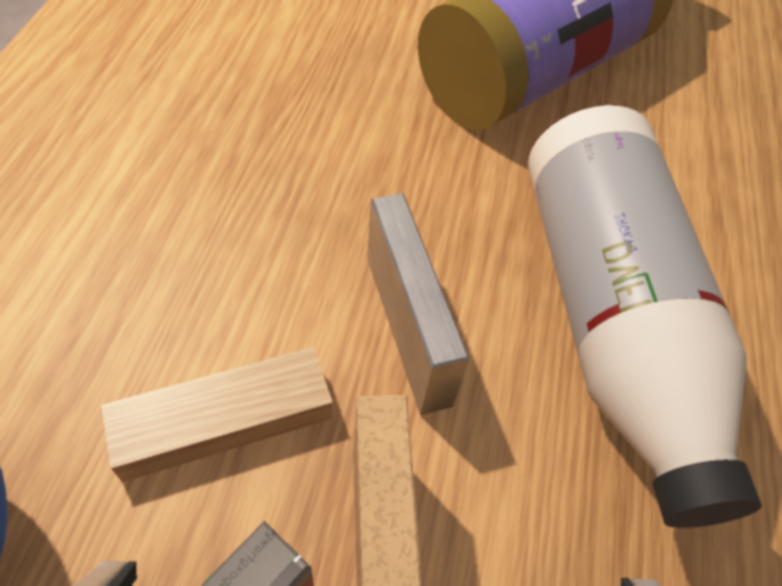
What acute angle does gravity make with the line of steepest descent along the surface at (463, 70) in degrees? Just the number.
0

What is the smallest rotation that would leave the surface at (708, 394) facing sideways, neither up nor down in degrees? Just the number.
65

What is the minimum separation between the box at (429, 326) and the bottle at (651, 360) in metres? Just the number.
0.046

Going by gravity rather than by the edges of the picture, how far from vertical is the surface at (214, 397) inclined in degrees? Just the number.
90

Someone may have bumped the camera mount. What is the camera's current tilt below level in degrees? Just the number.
56

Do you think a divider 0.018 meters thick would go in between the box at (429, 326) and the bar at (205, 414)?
yes

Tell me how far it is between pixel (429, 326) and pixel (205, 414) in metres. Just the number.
0.084

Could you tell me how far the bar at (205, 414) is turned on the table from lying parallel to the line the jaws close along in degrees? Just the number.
21

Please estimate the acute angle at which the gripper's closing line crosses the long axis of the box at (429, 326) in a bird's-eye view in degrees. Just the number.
72

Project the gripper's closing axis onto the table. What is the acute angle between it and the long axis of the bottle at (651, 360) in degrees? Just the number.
83

